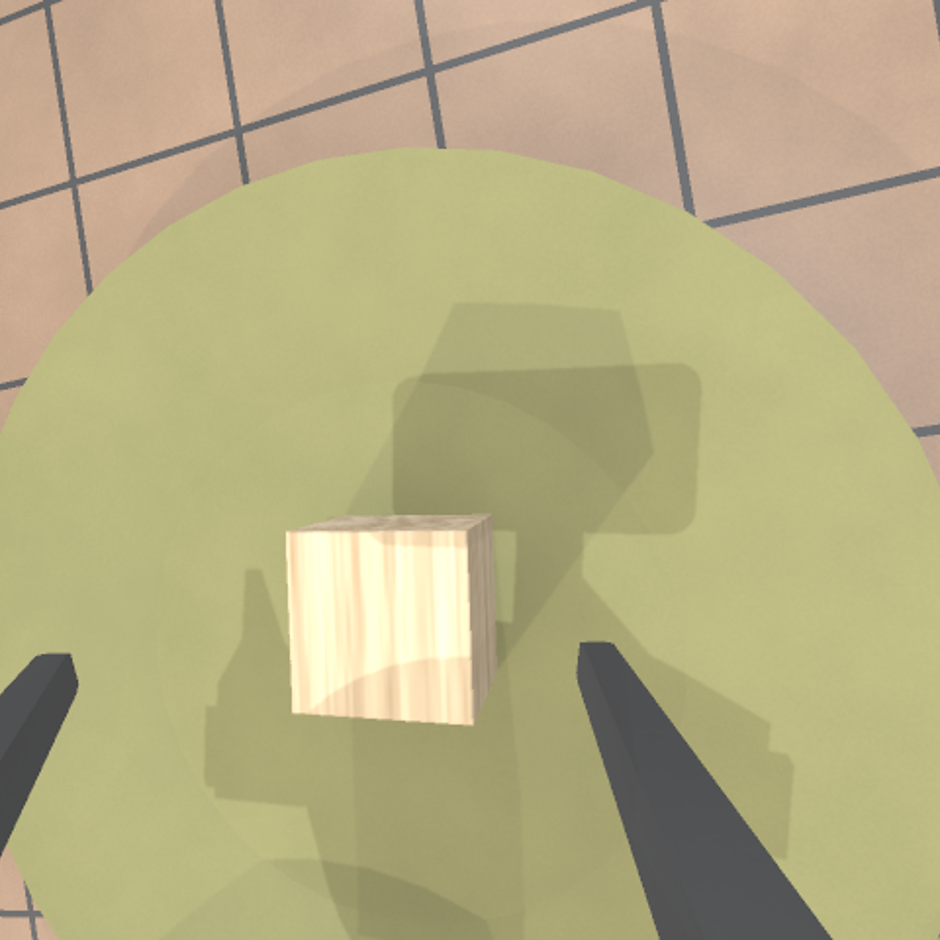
<question>Which is closer to the manipulator's fingertips, the block or the plate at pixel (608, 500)? Answer in a sentence.</question>
<answer>Of the block and the plate, the fingers are closer to the block.</answer>
<question>Which sits nearest the claw tips: the spot at pixel (339, 271) or the spot at pixel (461, 18)? Answer in a sentence.</question>
<answer>Between the spot at pixel (339, 271) and the spot at pixel (461, 18), the closer to the fingers is the spot at pixel (339, 271).</answer>
<question>The spot at pixel (559, 198), left of the hand or right of it? Answer in a sentence.</question>
<answer>In this image, the spot at pixel (559, 198) sits on the gripper's right.</answer>
